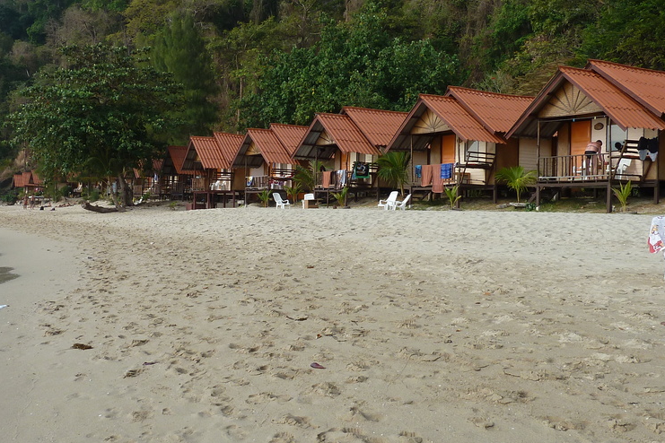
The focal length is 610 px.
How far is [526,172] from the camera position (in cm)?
1905

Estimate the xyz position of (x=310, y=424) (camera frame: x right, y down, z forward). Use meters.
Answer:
(-0.13, 1.15, 3.49)

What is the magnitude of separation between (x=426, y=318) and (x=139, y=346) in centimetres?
263

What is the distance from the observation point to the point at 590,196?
1876 centimetres

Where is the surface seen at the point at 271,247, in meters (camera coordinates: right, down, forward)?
(-1.20, 0.51, 11.69)

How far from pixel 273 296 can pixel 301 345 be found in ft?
6.82

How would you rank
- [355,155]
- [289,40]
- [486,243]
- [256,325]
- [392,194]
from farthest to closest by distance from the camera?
[289,40]
[355,155]
[392,194]
[486,243]
[256,325]

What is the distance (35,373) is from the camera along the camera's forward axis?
4.68m

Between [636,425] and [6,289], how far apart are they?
28.1ft

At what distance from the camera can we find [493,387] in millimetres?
3999

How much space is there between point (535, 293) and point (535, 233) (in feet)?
15.2

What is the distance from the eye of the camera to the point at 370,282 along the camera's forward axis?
307 inches

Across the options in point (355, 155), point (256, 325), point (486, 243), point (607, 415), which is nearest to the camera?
point (607, 415)

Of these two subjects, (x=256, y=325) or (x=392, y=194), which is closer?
(x=256, y=325)

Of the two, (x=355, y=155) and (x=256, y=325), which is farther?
(x=355, y=155)

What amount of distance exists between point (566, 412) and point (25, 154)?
59870 mm

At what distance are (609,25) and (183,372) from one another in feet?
78.3

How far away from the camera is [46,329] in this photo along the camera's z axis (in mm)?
6070

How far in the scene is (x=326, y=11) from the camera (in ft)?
148

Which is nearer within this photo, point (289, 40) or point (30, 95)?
point (30, 95)

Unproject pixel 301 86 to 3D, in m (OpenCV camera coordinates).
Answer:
(-1.79, -7.76, 34.45)

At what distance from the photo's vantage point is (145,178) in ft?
123

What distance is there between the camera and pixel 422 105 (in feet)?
70.5
